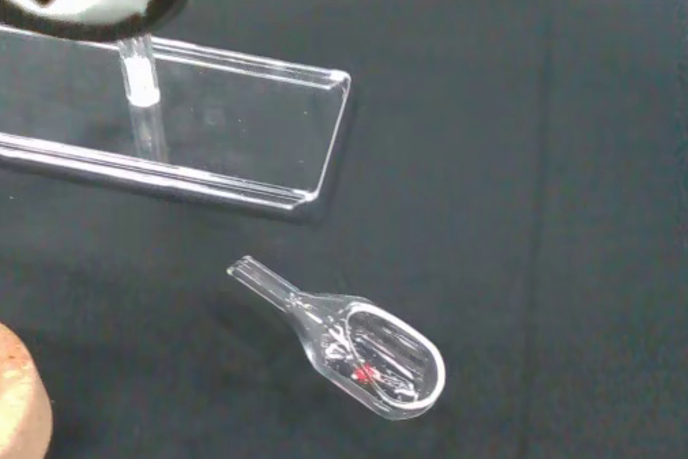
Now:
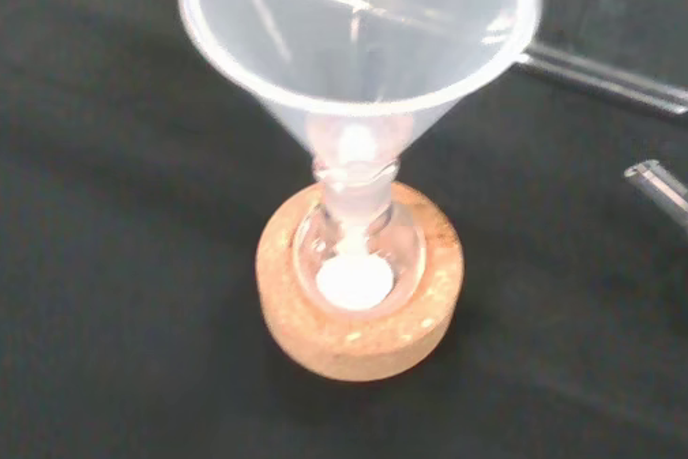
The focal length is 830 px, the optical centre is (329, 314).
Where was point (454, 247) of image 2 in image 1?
[25, 367]
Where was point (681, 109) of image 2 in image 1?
[288, 206]
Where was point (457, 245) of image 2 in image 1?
[29, 365]
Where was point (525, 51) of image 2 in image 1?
[131, 168]
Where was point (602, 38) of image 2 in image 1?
[211, 151]
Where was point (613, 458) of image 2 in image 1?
out of view
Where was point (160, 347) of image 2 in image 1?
out of view
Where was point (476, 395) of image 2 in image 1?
out of view
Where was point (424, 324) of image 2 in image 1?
out of view
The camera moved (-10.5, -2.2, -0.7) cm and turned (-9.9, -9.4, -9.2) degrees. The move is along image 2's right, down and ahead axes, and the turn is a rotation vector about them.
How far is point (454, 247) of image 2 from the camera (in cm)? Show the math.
Match in image 1: (25, 367)
Lens distortion: small
Without the rotation = (25, 367) rotated by (9.9, 9.4, 9.2) degrees = (177, 187)
Disparity in x = 177 - 454 = -277 px
Pixels from centre = 177 - 329 = -152 px
Depth = (focal length · move right - pixels from centre · move ahead) / disparity = (830 · (-10.5) - (-152) · (-0.7)) / (-277) = (-8715 - 106.4) / (-277) = -8821.4 / (-277) = 31.8 cm
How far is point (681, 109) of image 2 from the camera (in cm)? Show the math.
Match in image 1: (288, 206)
Lens distortion: small
Without the rotation = (288, 206) rotated by (9.9, 9.4, 9.2) degrees = (456, 60)
Disparity in x = 456 - 681 = -225 px
Pixels from centre = 456 - 329 = 127 px
Depth = (focal length · move right - pixels from centre · move ahead) / disparity = (830 · (-10.5) - 127 · (-0.7)) / (-225) = (-8715 - (-88.9)) / (-225) = -8626.1 / (-225) = 38.3 cm
